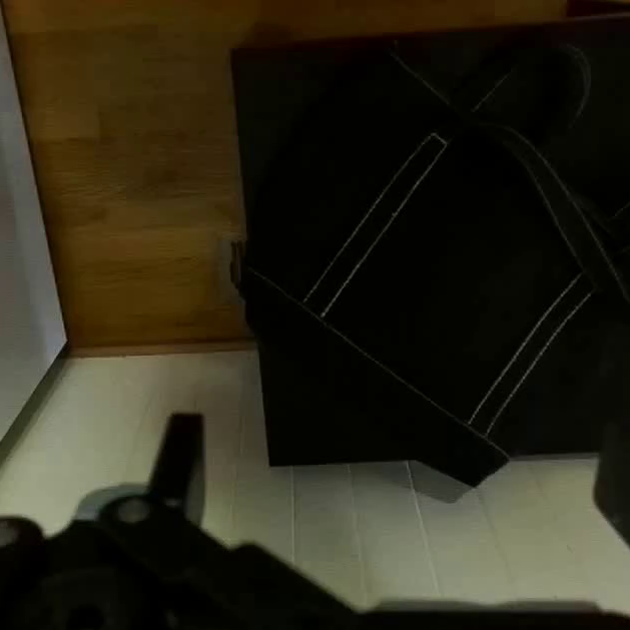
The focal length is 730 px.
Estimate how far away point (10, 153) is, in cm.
121.2
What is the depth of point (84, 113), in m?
1.264
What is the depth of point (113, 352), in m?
1.492
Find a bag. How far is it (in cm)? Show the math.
Location: (448, 281)
Endpoints: (306, 112), (607, 352)
Apparent span = √((607 - 306)² + (352 - 112)²) = 385 px
Actual span ≈ 45.5 cm
Depth = focal length × actual span / apparent span = 730 × 45.5 / 385 = 86.3 cm
